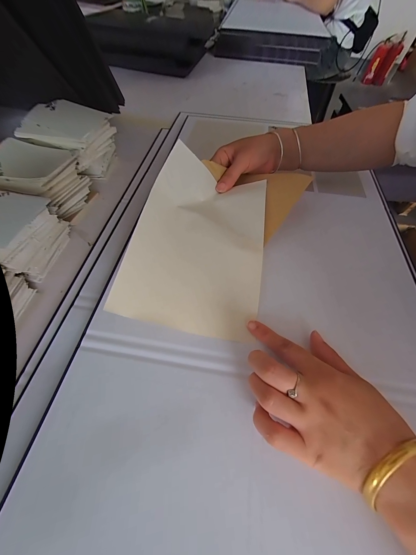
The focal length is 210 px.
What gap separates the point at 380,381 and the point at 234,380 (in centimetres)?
14.5

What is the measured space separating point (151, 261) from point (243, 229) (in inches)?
5.12

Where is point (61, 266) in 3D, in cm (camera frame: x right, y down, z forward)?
(-20.7, -1.6, 30.0)

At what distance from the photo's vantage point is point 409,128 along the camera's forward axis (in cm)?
28.2

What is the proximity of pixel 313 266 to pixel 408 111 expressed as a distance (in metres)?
0.238

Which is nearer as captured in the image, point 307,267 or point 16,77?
point 307,267

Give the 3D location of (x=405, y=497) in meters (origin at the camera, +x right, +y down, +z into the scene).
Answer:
(0.129, 0.143, 0.138)

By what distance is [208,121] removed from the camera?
0.493 metres

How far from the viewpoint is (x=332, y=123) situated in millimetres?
326

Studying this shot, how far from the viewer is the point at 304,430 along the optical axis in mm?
162

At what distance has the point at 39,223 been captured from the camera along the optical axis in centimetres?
25.6

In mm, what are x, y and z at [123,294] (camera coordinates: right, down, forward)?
(-84, 17, 211)

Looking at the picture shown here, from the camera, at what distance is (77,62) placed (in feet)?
1.300

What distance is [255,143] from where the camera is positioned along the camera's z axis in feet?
0.999

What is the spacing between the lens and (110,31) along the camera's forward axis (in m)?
0.603

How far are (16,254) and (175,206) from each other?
0.188 m

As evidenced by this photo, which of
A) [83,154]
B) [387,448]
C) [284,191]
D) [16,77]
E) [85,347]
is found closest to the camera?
[387,448]

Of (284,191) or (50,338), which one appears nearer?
(50,338)

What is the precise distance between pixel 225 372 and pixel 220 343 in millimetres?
28

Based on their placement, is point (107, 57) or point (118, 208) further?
point (107, 57)

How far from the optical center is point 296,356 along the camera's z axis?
0.194 m

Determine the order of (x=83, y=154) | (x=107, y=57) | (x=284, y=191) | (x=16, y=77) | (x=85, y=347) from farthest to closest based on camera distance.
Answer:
(x=107, y=57) > (x=16, y=77) > (x=83, y=154) > (x=284, y=191) > (x=85, y=347)

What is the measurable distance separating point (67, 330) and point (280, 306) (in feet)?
0.806
